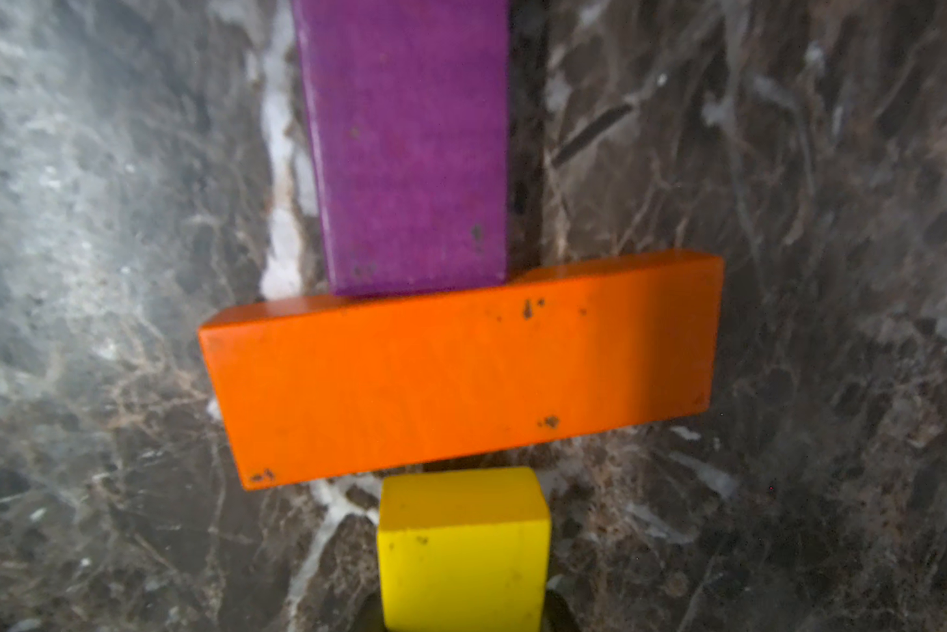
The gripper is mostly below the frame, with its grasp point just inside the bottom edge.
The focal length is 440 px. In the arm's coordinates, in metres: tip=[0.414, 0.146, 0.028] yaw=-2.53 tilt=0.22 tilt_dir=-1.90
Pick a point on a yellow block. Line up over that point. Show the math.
Yellow block: pixel (463, 556)
Going straight down, the gripper lands at: (458, 614)
Error right in the image: about -0.001 m
Error up in the image: about 0.025 m
Image right, in the arm's axes = (cos(yaw), sin(yaw)) = (cos(-2.53), sin(-2.53)) = (-0.819, -0.574)
Image up, in the arm's axes = (-sin(yaw), cos(yaw)) = (0.574, -0.819)
Move = error right * image right + error up * image up = -0.001 * (-0.819, -0.574) + 0.025 * (0.574, -0.819) = (0.015, -0.020) m
New position = tip + move = (0.414, 0.146) + (0.015, -0.020) = (0.429, 0.126) m
Distance to move = sqrt(0.015^2 + (-0.020)^2) = 0.025 m
Lined up before moving (within 0.02 m)? 0.025 >= 0.02, so no
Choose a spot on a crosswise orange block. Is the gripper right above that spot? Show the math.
Crosswise orange block: pixel (460, 368)
Going straight down, the gripper lands at: (458, 614)
Error right in the image: about 0.000 m
Error up in the image: about 0.054 m
Image right, in the arm's axes = (cos(yaw), sin(yaw)) = (cos(-2.53), sin(-2.53)) = (-0.819, -0.574)
Image up, in the arm's axes = (-sin(yaw), cos(yaw)) = (0.574, -0.819)
Move = error right * image right + error up * image up = 0.000 * (-0.819, -0.574) + 0.054 * (0.574, -0.819) = (0.031, -0.044) m
New position = tip + move = (0.414, 0.146) + (0.031, -0.044) = (0.445, 0.102) m
Distance to move = sqrt(0.031^2 + (-0.044)^2) = 0.054 m
Lined up (within 0.02 m)? 0.054 >= 0.02, so no
